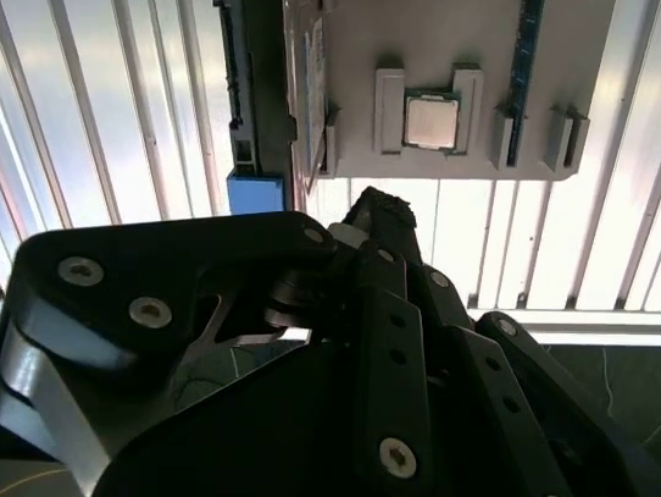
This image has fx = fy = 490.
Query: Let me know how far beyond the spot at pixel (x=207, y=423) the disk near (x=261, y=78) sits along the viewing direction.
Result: 9.5 cm.
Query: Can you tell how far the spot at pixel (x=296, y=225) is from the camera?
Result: 11.6 cm.
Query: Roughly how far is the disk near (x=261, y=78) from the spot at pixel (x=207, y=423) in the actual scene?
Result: 12.5 cm.
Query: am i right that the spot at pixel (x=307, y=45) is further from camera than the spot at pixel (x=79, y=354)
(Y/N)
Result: Y.
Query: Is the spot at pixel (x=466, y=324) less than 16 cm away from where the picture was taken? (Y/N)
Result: Y.
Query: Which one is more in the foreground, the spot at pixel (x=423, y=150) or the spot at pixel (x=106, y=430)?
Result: The spot at pixel (x=106, y=430).
